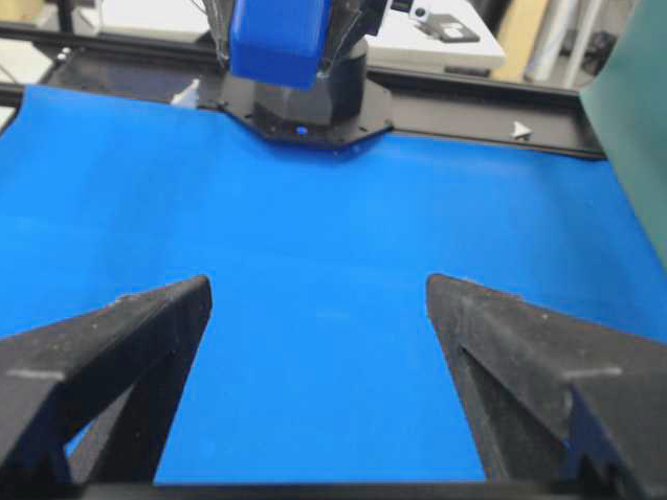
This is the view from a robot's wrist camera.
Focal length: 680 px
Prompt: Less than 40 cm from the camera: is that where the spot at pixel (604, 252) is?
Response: no

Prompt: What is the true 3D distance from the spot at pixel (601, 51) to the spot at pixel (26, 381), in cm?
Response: about 265.5 cm

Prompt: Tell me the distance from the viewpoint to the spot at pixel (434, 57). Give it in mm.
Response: about 1082 mm

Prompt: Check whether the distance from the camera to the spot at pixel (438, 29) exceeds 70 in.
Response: no

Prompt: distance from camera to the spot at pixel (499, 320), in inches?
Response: about 4.8 in

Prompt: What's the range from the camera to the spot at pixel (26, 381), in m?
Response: about 0.086 m

